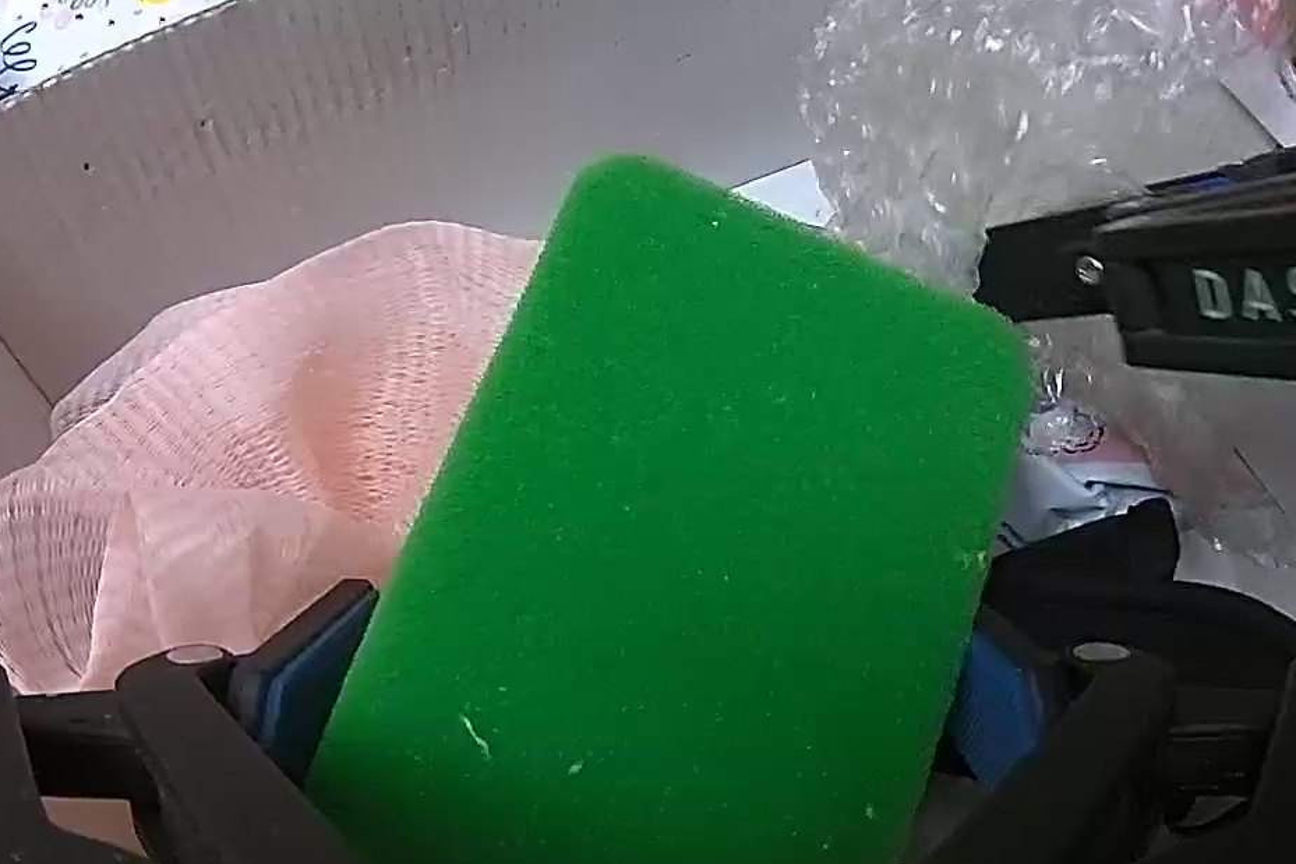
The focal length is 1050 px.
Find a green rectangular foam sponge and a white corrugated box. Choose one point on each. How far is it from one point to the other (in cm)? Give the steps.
Green rectangular foam sponge: at (703, 521), depth ~ 11.2 cm
White corrugated box: at (381, 76), depth ~ 20.7 cm
Offset in the image plane ~ 9.7 cm
Depth offset = 20.7 - 11.2 = 9.5 cm
Distance = sqrt(offset in the image plane**2 + depth offset**2) = sqrt(9.7**2 + 9.5**2) = 13.6 cm
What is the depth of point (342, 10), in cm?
19.0
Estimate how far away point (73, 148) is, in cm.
17.8
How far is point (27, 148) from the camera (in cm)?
17.2
